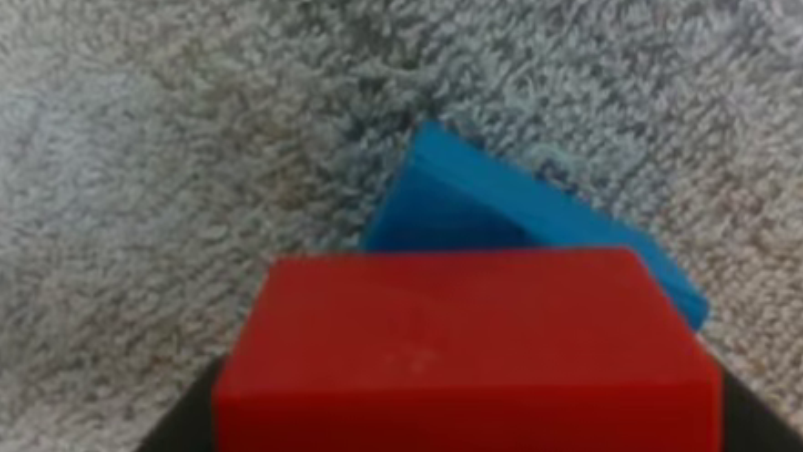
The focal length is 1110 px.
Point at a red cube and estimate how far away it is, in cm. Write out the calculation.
Location: (461, 434)
Opposite edges: (217, 433), (720, 433)
Size in the image = 720 - 217 = 503 px
Actual size ≈ 4.3 cm
Depth = focal length * actual size / size in the image = 1110 * 4.3 / 503 = 9.5 cm
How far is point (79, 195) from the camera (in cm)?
17.2
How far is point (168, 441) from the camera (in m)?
0.103
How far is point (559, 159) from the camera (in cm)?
16.5
